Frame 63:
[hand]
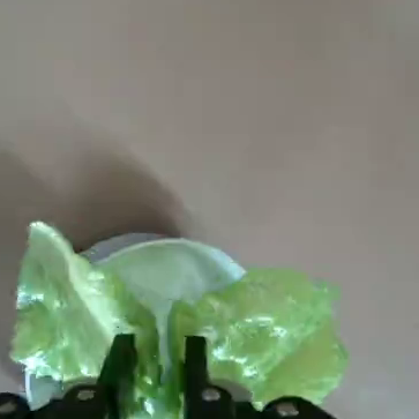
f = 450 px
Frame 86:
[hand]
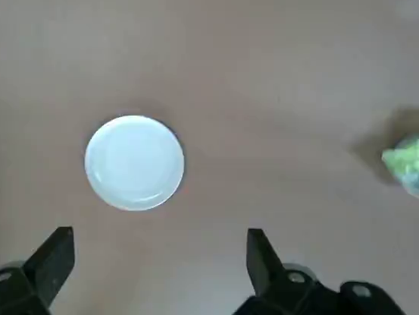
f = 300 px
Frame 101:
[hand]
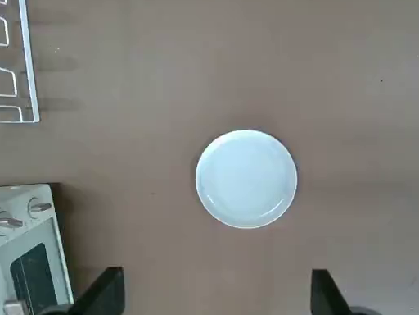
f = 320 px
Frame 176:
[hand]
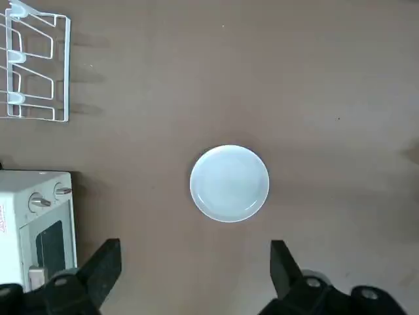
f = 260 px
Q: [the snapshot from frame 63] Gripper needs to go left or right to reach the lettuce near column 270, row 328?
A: right
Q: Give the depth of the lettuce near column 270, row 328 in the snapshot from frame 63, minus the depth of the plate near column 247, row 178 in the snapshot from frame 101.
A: -0.434 m
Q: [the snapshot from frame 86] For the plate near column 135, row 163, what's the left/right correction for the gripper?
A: left 0.080 m
